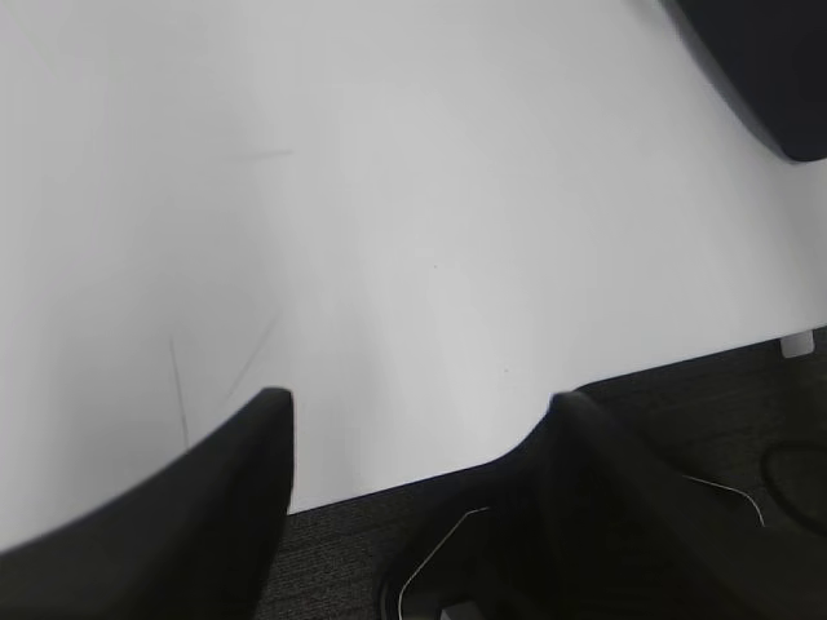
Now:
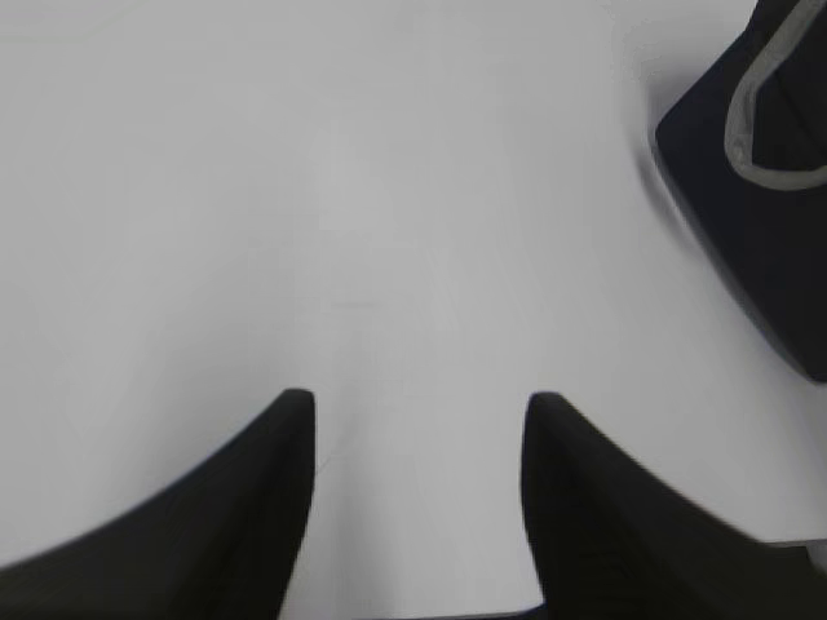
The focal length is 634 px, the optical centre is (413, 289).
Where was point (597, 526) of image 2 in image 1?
on the gripper
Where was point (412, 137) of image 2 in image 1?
out of view
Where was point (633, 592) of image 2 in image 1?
on the gripper
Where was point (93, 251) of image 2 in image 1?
out of view
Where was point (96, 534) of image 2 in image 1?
on the gripper
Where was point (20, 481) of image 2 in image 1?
out of view
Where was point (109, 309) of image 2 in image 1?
out of view
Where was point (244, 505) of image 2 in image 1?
on the gripper
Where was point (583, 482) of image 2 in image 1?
on the gripper
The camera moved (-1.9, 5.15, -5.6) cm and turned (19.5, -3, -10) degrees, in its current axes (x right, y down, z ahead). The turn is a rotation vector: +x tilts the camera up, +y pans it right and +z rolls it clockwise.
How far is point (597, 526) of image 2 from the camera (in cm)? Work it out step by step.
In image 1: it moves with the camera, so can't triangulate
Depth ~ 8.2 cm
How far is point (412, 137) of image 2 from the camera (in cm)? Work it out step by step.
In image 1: out of view, so can't triangulate
Depth ~ 36.2 cm
